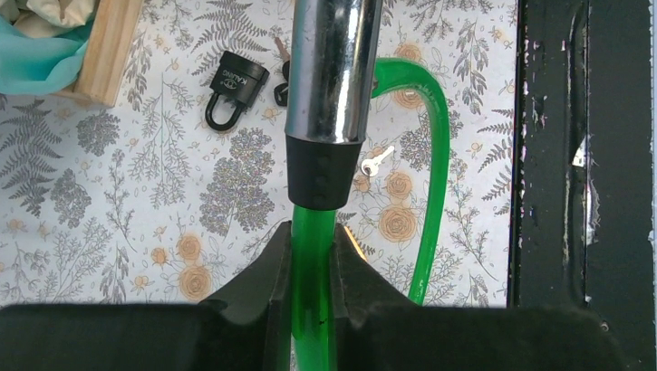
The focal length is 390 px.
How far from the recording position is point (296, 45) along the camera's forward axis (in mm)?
94

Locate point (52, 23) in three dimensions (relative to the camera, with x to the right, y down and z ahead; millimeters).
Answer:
(-337, -198, 458)

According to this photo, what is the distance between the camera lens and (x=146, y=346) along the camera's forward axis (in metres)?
0.031

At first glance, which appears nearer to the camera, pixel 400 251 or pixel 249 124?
pixel 400 251

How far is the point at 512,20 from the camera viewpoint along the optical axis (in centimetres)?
42.6

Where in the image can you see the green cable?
(311,320)

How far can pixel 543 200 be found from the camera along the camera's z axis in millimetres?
401

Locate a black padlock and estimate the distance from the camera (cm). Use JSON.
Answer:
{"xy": [236, 85], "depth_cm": 43.6}

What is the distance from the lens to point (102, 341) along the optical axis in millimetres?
32

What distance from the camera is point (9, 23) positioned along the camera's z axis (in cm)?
41.0

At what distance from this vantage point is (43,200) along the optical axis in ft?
1.585

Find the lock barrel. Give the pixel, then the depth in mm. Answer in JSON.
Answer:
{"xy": [328, 58], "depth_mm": 92}

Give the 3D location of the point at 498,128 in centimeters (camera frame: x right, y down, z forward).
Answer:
(18.0, -6.1, 41.6)

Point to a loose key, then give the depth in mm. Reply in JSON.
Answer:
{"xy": [376, 159], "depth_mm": 430}

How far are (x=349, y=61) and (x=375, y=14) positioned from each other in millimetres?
13

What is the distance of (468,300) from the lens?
40.1 cm

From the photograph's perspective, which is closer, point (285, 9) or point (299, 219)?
point (299, 219)

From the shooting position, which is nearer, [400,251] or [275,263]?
[275,263]

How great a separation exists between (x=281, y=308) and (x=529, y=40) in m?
0.448

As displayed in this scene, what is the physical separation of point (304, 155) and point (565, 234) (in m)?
0.387

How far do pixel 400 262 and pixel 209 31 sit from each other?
1.180 feet
